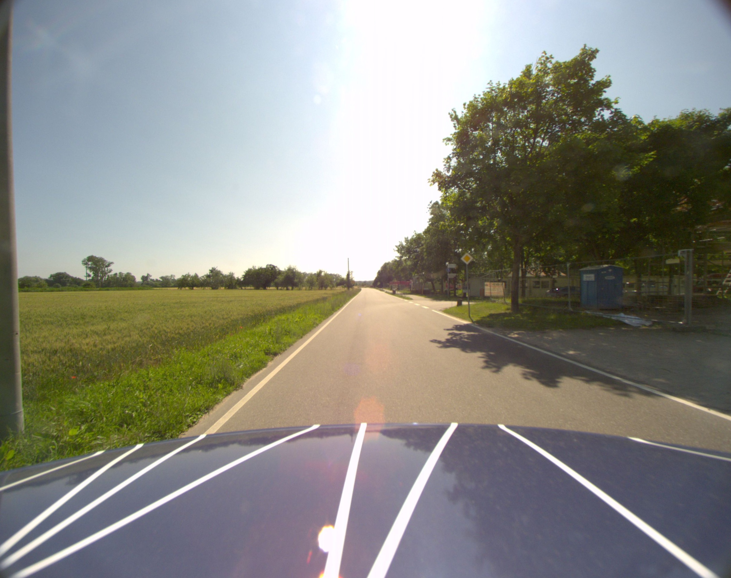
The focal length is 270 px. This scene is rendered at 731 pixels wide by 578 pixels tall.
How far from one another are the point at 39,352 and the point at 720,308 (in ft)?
74.6

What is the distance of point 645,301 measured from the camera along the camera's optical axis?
14.5 meters

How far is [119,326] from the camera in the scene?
8411 mm

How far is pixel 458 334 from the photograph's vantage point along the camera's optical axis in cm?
894

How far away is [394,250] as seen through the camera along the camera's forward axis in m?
57.2

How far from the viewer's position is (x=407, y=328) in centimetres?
1054

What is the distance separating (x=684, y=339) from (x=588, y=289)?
25.6 feet

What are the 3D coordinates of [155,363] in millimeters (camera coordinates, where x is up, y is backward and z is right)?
(-1518, -5488, -4315)

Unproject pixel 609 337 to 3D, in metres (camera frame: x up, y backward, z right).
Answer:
(-1.31, -7.37, 6.70)

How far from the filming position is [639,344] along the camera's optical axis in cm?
644

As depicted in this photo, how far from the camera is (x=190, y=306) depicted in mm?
15638

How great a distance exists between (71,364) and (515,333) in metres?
10.7

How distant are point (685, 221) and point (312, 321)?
15.3 m

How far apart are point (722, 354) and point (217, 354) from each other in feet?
33.7

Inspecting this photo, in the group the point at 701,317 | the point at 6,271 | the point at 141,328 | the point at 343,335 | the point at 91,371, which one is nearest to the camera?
the point at 6,271

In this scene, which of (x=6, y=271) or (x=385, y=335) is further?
(x=385, y=335)

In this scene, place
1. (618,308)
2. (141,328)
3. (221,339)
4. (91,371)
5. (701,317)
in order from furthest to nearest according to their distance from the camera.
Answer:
(618,308)
(701,317)
(221,339)
(141,328)
(91,371)

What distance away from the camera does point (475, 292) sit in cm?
4036

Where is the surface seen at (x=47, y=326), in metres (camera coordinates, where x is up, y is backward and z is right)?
(-1.19, -8.44, -10.06)

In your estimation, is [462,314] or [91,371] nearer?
[91,371]

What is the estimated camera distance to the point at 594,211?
845cm

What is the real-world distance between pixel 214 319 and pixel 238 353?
4418 mm

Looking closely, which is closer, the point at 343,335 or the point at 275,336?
the point at 275,336
